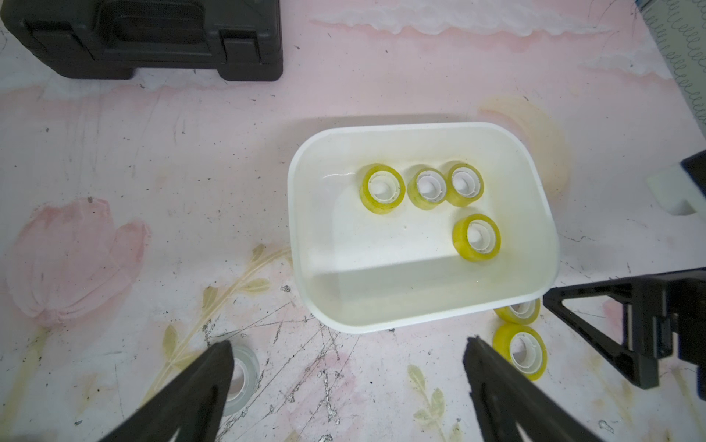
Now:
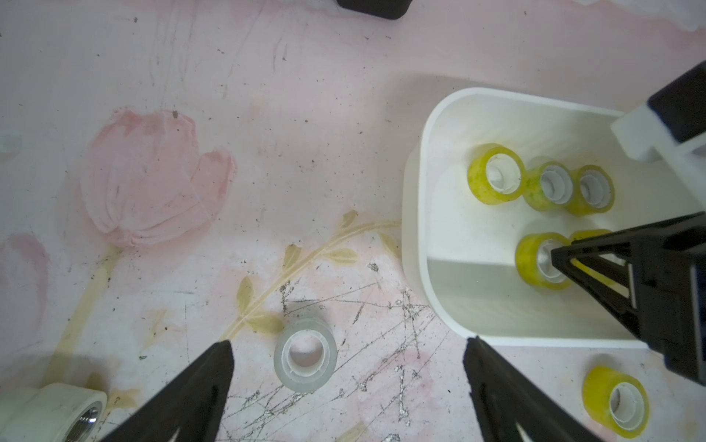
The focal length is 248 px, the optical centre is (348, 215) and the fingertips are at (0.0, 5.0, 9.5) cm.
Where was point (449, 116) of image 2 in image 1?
[318, 153]
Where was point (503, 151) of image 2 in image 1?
[381, 169]
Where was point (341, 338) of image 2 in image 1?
[264, 359]
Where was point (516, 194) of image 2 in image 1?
[398, 201]
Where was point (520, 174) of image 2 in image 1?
[399, 184]
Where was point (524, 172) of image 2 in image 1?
[402, 181]
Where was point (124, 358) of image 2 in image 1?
[60, 428]
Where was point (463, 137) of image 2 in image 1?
[347, 164]
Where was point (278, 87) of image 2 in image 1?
[181, 157]
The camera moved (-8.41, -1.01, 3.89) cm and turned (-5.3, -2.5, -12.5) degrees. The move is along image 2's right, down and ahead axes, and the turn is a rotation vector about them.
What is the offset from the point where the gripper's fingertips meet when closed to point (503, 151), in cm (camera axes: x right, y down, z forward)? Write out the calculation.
Match in image 1: (381, 169)
Lens distortion: small
With the camera's turn undone = (381, 169) rotated by (5.3, 2.5, 12.5) degrees = (405, 154)
Shift in x = 405 - 503 = -98 px
Pixels from centre = 405 - 348 = 57 px
Depth = (focal length * move right - pixels from centre * move ahead) / shift = (248 * (-8.41) - 57 * 3.89) / (-98) = (-2085.68 - 221.73) / (-98) = -2307.41 / (-98) = 23.5 cm
Right of the camera ≈ 14.6 cm
Down from the camera ≈ -5.7 cm
From the fingertips = (right, down, depth) - fingertips = (14.6, -5.7, 23.5) - (0.0, 5.0, 9.5) = (14.6, -10.7, 14.0) cm
Between the fingers? no
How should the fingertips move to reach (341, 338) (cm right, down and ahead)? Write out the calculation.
Match in image 1: (264, 359)
Lens distortion: small
With the camera's turn undone = (264, 359) rotated by (5.3, 2.5, 12.5) degrees = (254, 309)
Shift in x = 254 - 341 = -87 px
Pixels from centre = 254 - 348 = -94 px
Depth = (focal length * move right - pixels from centre * move ahead) / shift = (248 * (-8.41) - (-94) * 3.89) / (-87) = (-2085.68 - (-365.66)) / (-87) = -1720.02 / (-87) = 19.8 cm
Right of the camera ≈ -0.6 cm
Down from the camera ≈ 9.2 cm
From the fingertips = (right, down, depth) - fingertips = (-0.6, 9.2, 19.8) - (0.0, 5.0, 9.5) = (-0.6, 4.2, 10.3) cm
Between the fingers? no
